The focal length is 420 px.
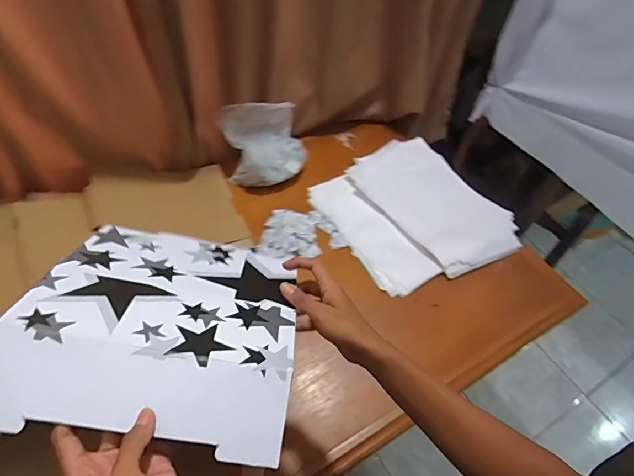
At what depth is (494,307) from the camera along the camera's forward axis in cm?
92.7

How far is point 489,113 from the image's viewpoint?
4.470ft

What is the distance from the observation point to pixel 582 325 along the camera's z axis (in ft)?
5.853

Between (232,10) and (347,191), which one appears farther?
(347,191)

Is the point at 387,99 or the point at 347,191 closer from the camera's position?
the point at 347,191

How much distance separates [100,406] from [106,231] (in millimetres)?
291

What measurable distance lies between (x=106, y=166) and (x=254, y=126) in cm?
35.9

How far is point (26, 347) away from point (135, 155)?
69.0cm

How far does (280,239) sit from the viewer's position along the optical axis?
958 millimetres

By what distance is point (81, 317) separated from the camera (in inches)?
16.14

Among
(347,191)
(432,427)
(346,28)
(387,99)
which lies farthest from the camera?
(387,99)

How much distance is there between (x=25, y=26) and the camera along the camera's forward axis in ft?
2.153

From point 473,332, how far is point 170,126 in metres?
0.811

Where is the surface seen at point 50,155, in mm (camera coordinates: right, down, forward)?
(-561, -172, 878)

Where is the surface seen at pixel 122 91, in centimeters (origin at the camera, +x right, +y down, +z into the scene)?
(-38.6, -29.1, 83.0)

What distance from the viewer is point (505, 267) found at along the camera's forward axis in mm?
984

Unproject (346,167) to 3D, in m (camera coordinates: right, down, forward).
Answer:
(0.081, -0.193, 1.134)

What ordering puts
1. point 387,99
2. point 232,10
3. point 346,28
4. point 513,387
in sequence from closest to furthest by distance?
point 232,10 < point 346,28 < point 387,99 < point 513,387

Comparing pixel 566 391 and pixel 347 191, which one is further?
pixel 566 391

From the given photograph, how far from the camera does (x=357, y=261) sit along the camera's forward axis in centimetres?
96.2

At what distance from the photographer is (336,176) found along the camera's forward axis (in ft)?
3.570

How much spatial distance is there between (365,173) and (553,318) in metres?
0.573

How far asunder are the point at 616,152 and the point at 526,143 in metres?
0.250
